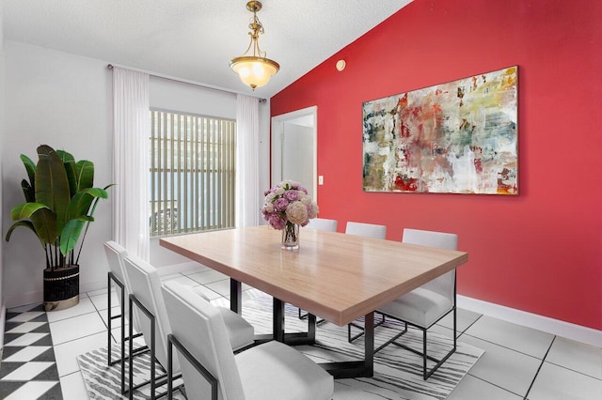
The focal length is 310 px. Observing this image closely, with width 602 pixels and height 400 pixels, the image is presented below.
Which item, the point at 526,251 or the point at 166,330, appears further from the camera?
the point at 526,251

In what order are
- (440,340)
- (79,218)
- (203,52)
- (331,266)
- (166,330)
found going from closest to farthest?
(166,330) → (331,266) → (440,340) → (79,218) → (203,52)

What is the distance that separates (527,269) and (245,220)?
366 centimetres

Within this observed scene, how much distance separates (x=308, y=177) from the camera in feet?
20.3

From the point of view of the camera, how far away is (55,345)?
7.92ft

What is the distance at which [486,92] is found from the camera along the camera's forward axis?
2920mm

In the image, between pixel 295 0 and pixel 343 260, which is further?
pixel 295 0

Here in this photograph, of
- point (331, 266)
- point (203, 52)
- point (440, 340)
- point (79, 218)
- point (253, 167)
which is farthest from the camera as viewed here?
point (253, 167)

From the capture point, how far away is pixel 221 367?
95cm

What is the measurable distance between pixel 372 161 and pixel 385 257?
2.20 metres

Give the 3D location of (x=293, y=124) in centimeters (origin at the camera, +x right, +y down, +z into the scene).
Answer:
(-13, -143, 589)

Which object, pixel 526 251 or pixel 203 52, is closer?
pixel 526 251

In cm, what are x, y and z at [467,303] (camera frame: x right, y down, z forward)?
(169, 105, 317)

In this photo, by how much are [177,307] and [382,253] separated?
1.29 metres

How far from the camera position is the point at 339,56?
4.21 metres

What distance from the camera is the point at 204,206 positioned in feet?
15.6

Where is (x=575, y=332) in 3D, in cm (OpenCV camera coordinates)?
(221, 107, 252)

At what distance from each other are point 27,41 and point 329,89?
11.1 ft

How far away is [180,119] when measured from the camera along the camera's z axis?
447 cm

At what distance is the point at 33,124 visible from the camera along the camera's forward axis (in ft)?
10.7

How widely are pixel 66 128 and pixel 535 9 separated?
4.73 meters

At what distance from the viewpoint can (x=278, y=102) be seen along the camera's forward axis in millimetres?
5113

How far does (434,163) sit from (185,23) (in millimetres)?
3004
